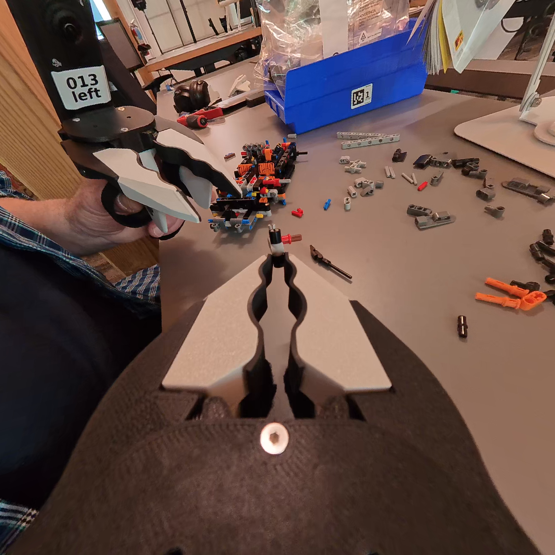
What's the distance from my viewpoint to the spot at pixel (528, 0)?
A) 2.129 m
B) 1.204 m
B
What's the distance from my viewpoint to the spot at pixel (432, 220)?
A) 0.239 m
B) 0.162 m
A
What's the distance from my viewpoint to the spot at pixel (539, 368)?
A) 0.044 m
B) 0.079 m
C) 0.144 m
C
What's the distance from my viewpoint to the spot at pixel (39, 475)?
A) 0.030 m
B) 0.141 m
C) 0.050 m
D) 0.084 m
B
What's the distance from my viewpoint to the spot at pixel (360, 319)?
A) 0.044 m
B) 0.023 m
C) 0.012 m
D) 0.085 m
D
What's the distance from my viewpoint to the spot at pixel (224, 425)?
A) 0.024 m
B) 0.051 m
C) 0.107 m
B
